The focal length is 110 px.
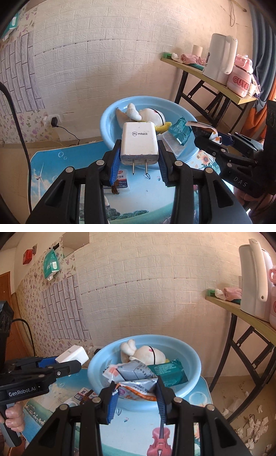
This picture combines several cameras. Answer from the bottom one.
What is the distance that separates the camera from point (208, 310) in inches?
23.10

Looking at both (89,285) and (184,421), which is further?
(89,285)

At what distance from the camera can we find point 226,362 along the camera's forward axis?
2.311 ft

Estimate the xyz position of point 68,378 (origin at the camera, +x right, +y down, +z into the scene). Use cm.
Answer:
(-26.0, 12.5, 34.8)

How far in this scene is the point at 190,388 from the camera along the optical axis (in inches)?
6.20

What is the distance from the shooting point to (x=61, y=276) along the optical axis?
0.684m

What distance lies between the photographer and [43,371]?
3.47 inches

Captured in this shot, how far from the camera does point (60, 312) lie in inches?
34.52

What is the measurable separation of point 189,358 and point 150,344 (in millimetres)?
141

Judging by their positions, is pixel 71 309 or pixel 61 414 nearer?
pixel 61 414

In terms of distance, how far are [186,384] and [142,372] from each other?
9.9 cm

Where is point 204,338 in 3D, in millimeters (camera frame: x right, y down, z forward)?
(454, -41, 684)

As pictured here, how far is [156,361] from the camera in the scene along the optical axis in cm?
25.2

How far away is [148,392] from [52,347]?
1567 mm

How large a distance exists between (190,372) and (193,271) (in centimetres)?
60.4

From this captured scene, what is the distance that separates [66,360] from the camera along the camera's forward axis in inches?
5.41

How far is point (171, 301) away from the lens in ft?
2.078

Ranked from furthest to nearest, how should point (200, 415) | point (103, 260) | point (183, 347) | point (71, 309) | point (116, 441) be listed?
point (71, 309), point (103, 260), point (183, 347), point (116, 441), point (200, 415)

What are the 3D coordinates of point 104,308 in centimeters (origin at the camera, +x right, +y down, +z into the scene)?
(-23.9, -25.8, 76.1)

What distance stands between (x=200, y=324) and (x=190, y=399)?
56.5cm

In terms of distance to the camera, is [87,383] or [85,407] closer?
[85,407]

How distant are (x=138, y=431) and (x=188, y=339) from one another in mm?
674

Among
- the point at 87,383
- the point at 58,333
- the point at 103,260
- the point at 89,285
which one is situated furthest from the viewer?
the point at 58,333
